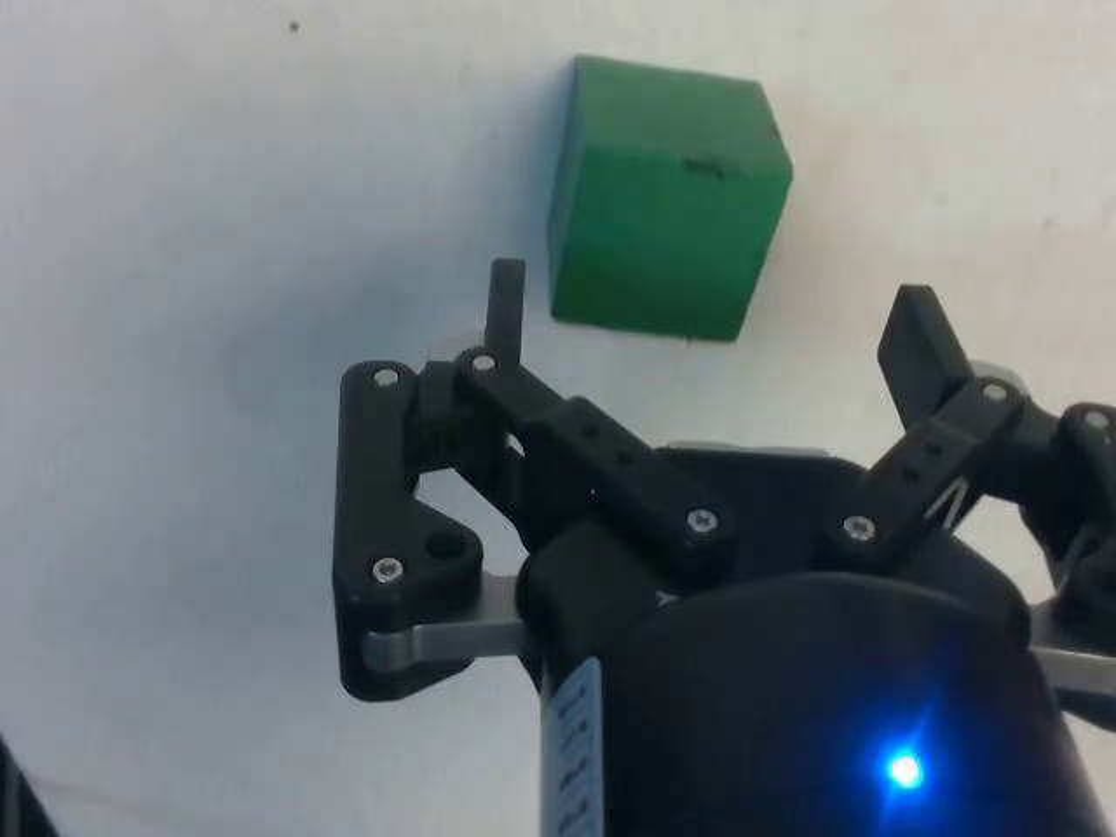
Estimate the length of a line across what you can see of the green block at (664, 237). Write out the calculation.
Real span ≈ 6.9 cm
Edge pixels: (650, 334), (690, 72)
Span in the image = √((690 - 650)² + (334 - 72)²) = 265 px
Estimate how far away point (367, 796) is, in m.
0.513
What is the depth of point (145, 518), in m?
0.388
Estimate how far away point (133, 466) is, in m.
0.372
